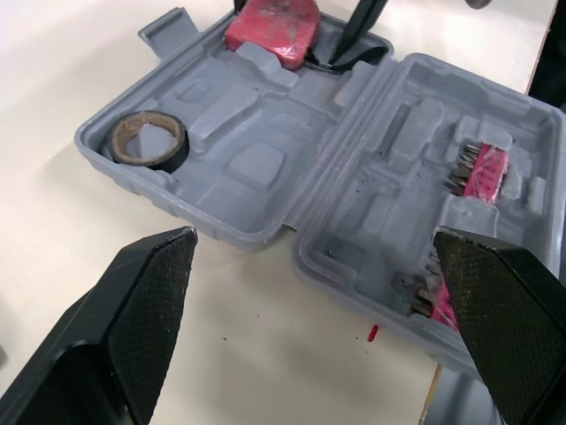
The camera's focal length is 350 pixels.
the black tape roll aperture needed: 4.5 cm
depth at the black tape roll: 20.1 cm
